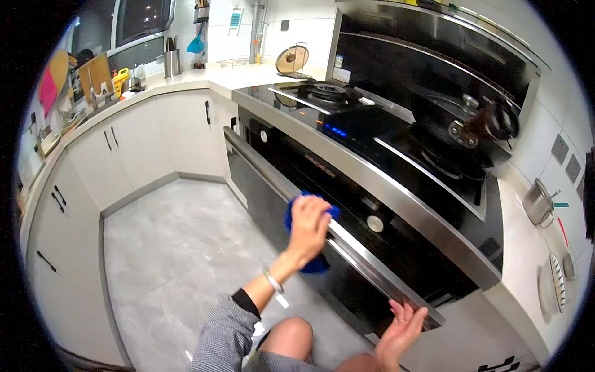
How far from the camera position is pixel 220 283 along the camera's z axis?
2.824 feet

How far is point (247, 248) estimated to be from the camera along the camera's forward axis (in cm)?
102.0

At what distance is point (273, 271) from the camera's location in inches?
14.44

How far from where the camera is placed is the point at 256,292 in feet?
1.102

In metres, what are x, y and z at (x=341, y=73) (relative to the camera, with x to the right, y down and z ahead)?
(0.158, -0.580, 0.763)

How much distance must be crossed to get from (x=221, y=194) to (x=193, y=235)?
14.35 inches

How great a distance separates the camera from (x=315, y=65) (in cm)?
95.5

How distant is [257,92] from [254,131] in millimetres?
949

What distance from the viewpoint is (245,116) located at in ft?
2.392

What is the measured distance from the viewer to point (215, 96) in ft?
2.778

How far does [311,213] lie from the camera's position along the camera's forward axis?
0.387 m

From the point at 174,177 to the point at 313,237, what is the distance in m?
1.463

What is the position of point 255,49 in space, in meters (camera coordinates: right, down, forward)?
(-0.410, -1.156, 1.135)

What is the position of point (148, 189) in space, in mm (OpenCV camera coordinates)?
(-1226, -48, 1089)

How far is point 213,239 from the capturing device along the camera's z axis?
1.009 meters
